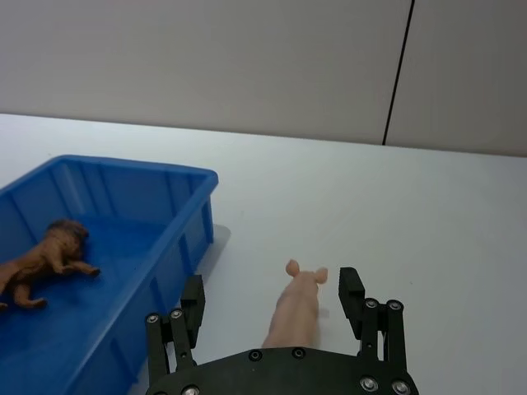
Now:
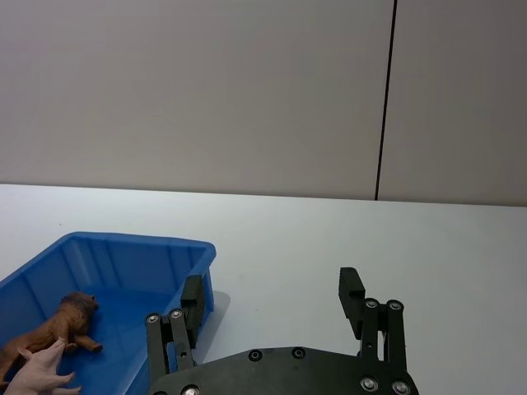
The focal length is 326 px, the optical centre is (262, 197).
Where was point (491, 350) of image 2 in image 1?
[493, 294]
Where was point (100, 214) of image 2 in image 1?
[91, 143]
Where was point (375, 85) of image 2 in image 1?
[399, 16]
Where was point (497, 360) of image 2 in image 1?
[499, 303]
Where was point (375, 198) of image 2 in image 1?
[383, 143]
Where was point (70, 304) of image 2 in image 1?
[59, 229]
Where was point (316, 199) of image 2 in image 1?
[321, 141]
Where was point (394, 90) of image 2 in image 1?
[419, 23]
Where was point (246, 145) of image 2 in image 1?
[251, 77]
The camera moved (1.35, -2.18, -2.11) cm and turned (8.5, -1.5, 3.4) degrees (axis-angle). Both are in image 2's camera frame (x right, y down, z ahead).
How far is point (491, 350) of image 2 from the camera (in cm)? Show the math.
In image 1: (493, 294)
Lens distortion: small
Without the rotation = (493, 294) rotated by (-8.5, 1.5, -3.4) degrees = (527, 336)
Disparity in x = 527 - 491 = 36 px
Pixels from centre = 527 - 262 = 265 px
Depth = (focal length · move right - pixels from centre · move ahead) / disparity = (326 · 1.35 - 265 · (-2.11)) / 36 = (440.1 - (-559.15)) / 36 = 999.25 / 36 = 27.8 cm
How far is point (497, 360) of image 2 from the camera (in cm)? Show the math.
In image 1: (499, 303)
Lens distortion: small
Without the rotation = (499, 303) rotated by (-8.5, 1.5, -3.4) degrees = (535, 346)
Disparity in x = 535 - 497 = 38 px
Pixels from centre = 535 - 262 = 273 px
Depth = (focal length · move right - pixels from centre · move ahead) / disparity = (326 · 1.35 - 273 · (-2.11)) / 38 = (440.1 - (-576.03)) / 38 = 1016.13 / 38 = 26.7 cm
